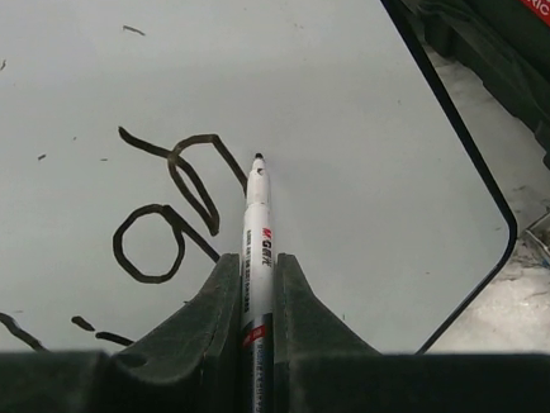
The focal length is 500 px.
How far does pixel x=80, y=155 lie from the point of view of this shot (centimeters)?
16.0 centimeters
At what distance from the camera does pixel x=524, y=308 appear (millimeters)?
303 millimeters
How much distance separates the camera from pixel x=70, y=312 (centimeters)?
18.1 centimeters
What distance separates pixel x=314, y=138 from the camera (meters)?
0.198 meters
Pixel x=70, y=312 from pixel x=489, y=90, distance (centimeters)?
29.2 centimeters
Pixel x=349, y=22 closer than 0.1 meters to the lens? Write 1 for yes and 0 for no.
0
